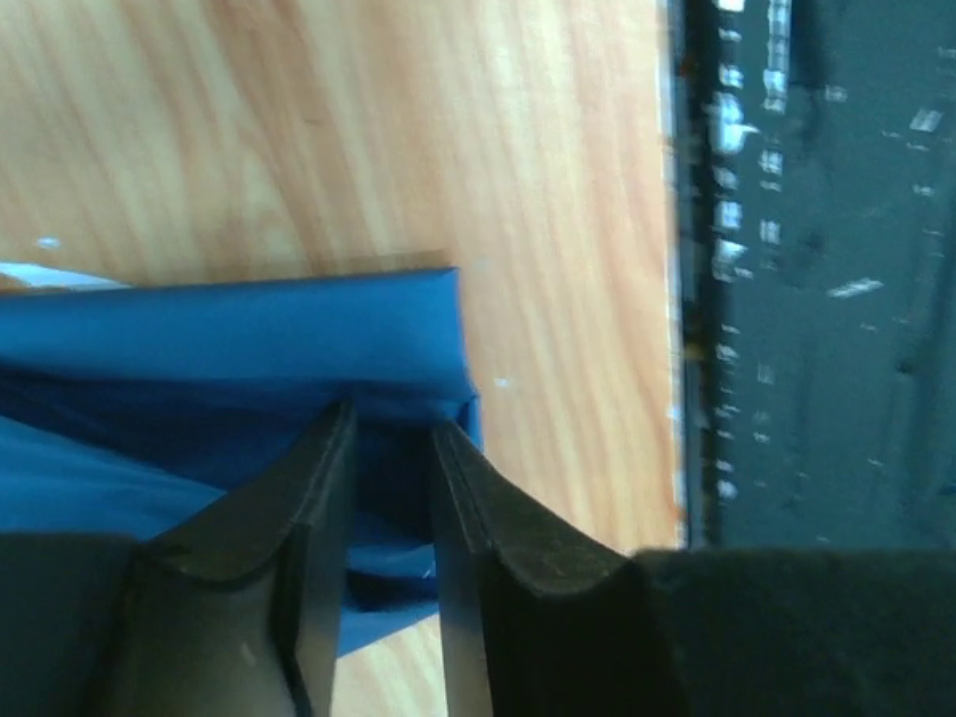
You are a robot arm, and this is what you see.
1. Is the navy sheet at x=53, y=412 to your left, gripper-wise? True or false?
true
